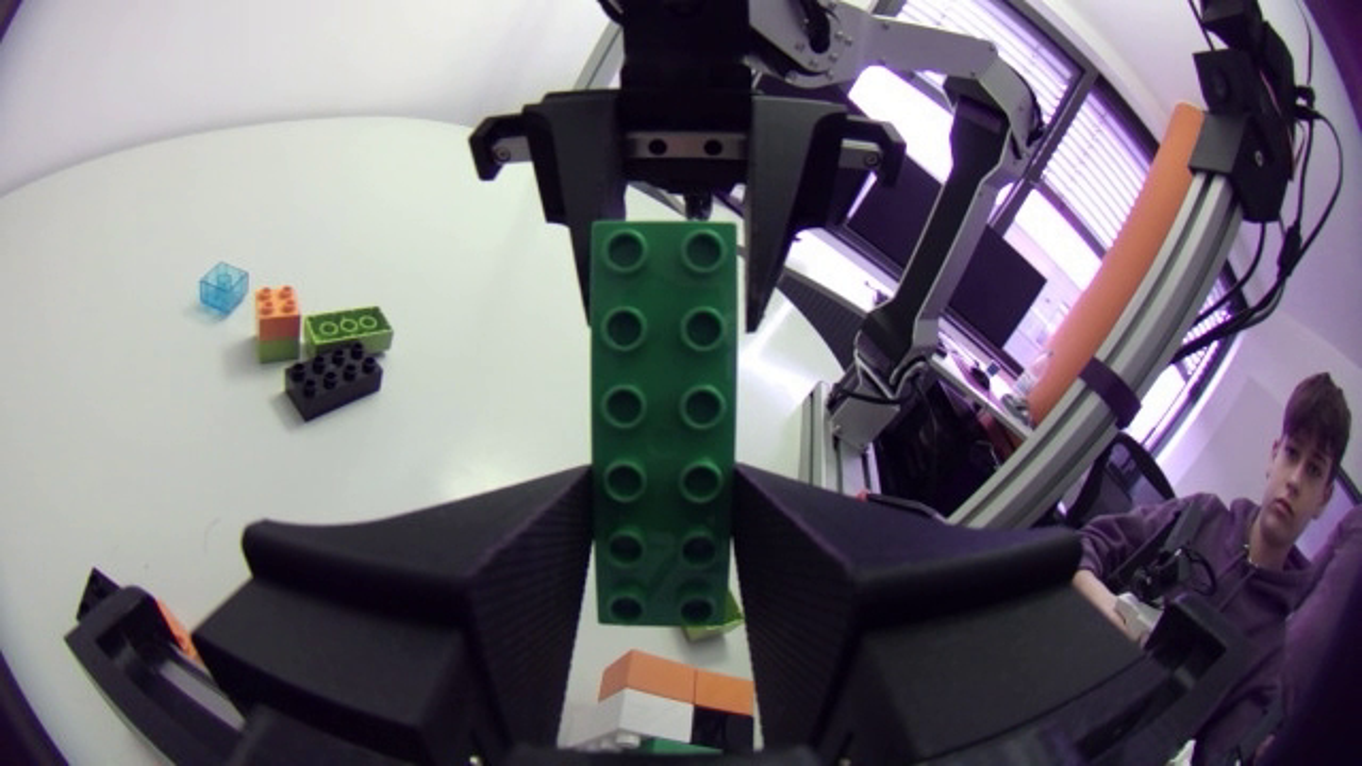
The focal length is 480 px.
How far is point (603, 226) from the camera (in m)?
0.10
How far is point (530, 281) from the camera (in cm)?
50.8
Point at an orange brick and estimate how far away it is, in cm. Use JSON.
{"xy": [641, 671], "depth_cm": 16.6}
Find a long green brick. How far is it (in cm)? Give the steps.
Location: (665, 264)
Opposite edges: (592, 423), (735, 423)
Span in pixels = 735 - 592 = 143 px
True span: about 3.2 cm
Distance = focal length * true span / span in pixels = 480 * 3.2 / 143 = 10.7 cm
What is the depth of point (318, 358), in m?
0.25
